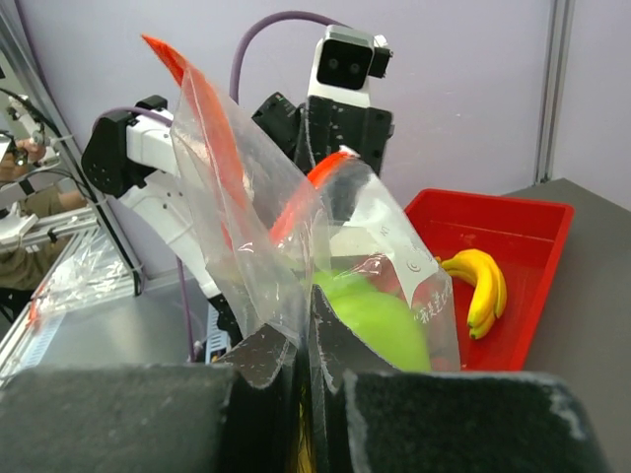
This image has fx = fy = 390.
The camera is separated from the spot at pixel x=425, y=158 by 90.6 centimeters.
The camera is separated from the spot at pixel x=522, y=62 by 83.0 centimeters.
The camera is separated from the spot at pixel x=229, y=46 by 70.7 centimeters.
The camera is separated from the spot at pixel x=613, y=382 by 49.2 centimeters.
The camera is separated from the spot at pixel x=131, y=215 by 83.2 centimeters.
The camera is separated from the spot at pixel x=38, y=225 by 129.6 centimeters.
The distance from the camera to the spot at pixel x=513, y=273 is 68.8 centimeters.
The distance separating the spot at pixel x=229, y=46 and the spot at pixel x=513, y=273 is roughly 66.1 centimeters.
